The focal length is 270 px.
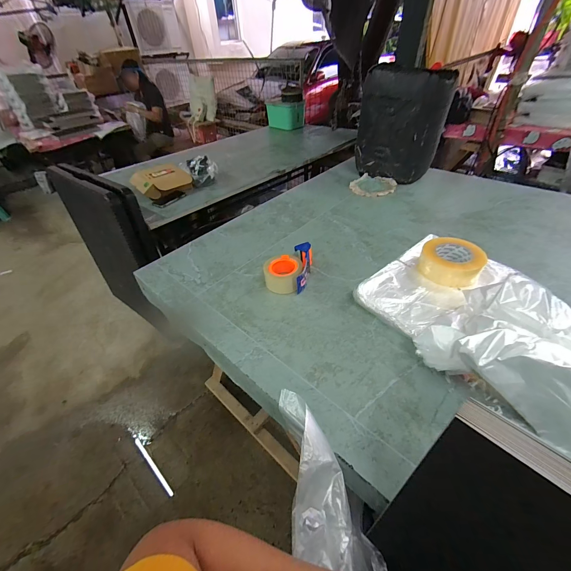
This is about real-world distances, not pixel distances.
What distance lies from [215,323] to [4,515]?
1.425 meters

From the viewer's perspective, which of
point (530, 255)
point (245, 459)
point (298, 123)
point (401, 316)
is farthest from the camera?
point (298, 123)

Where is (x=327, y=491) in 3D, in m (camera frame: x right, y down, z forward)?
(0.059, 0.291, 0.385)

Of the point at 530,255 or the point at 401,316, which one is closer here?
the point at 401,316

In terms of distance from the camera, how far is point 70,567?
3.426ft

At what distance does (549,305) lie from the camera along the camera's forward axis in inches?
16.95

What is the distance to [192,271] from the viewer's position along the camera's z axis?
0.794 m

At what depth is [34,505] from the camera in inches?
45.29

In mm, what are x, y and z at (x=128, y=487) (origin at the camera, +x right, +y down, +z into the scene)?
(-688, 884, 1194)

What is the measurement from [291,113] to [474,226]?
2.144 m

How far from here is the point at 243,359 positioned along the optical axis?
0.559 metres

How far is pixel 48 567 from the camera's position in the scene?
103.7cm

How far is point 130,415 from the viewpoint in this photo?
1.373 meters

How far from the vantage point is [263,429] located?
1.040 metres

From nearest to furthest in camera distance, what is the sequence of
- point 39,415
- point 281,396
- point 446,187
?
point 281,396 < point 446,187 < point 39,415

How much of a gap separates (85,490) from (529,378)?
1638mm

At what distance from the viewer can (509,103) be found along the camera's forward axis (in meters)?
1.514

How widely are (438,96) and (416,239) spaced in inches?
20.95

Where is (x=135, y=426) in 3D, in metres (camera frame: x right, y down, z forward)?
(-0.737, 0.692, 1.340)

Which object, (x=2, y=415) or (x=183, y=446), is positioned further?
(x=2, y=415)

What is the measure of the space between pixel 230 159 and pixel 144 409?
164.3 centimetres

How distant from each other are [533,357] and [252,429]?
93.0 cm

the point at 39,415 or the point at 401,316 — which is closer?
the point at 401,316
